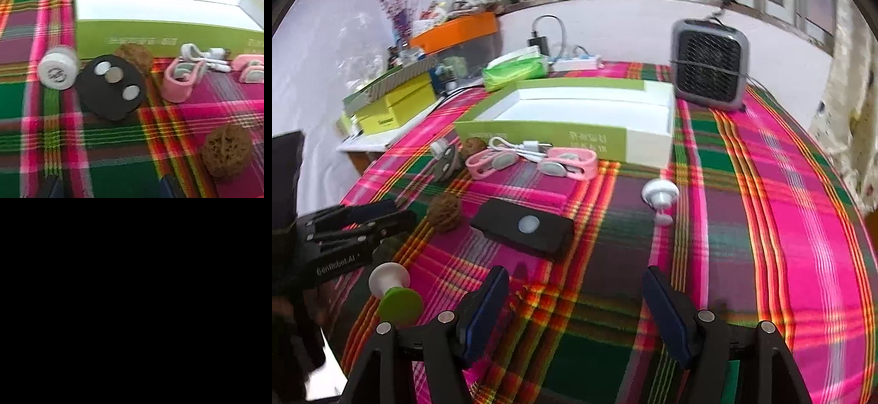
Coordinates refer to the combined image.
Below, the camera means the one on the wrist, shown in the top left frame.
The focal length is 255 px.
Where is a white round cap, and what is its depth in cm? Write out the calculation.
Location: (56, 73)
Opposite edges: (53, 89), (63, 46)
Apparent size = √((63 − 53)² + (89 − 46)²) = 44 px
Real size ≈ 3.1 cm
Distance from the camera = focal length × real size / apparent size = 255 × 3.1 / 44 = 18.0 cm
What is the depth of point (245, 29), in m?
0.191
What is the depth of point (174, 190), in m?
0.101
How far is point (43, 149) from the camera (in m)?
0.144
